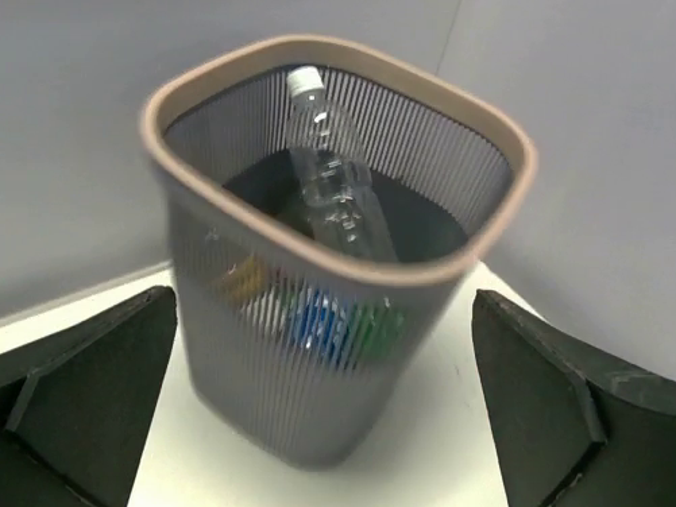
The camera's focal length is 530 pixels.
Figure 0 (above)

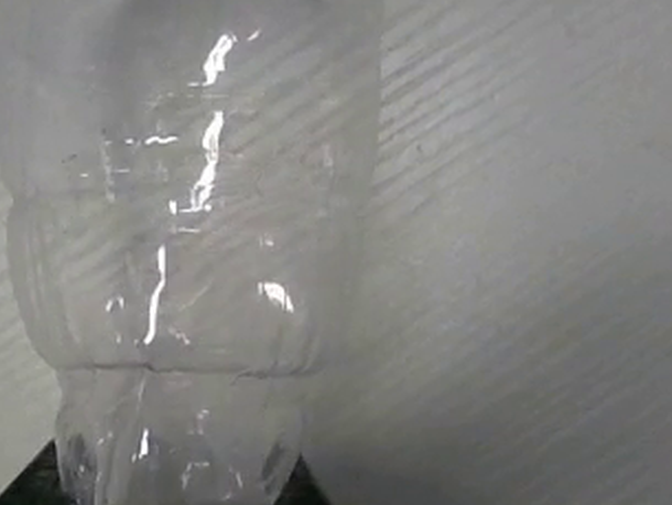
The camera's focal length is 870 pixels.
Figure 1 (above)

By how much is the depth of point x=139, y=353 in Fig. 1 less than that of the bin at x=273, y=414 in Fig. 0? 29 cm.
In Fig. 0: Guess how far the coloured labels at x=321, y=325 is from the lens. 33 cm.
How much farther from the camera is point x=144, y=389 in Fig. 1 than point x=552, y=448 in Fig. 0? 7 cm.
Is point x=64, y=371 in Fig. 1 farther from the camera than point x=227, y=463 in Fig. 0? No.
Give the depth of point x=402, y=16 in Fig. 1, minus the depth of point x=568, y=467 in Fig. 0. 9 cm.
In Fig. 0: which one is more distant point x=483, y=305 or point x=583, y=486 Point x=483, y=305.
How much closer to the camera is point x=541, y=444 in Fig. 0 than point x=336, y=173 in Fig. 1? 8 cm.
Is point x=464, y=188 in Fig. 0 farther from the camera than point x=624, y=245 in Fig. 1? Yes.
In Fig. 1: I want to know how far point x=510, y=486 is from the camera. 17 cm.
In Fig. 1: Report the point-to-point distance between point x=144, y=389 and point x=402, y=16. 9 cm.
